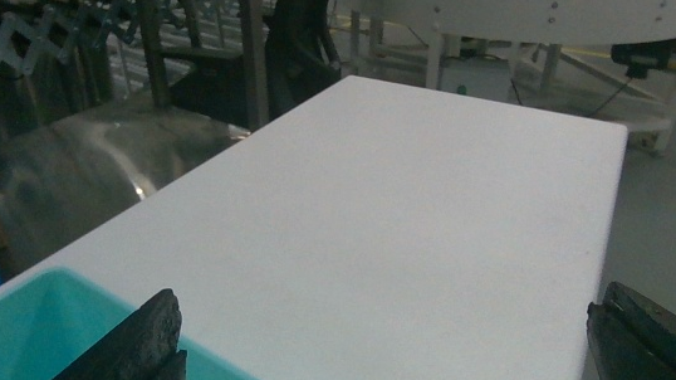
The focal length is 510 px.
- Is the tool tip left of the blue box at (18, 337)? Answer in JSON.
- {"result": false}
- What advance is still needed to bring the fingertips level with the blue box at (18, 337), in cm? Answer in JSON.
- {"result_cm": 15.5}
